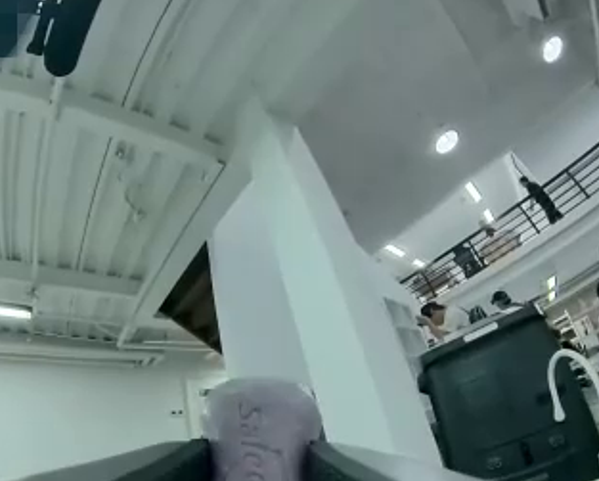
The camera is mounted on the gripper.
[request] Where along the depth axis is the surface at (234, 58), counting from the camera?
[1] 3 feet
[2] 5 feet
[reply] [2]
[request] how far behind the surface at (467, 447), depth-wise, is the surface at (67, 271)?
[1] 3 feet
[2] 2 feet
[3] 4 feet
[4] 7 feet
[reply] [3]
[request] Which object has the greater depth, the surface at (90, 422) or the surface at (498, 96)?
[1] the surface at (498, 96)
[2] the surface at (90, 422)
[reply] [1]
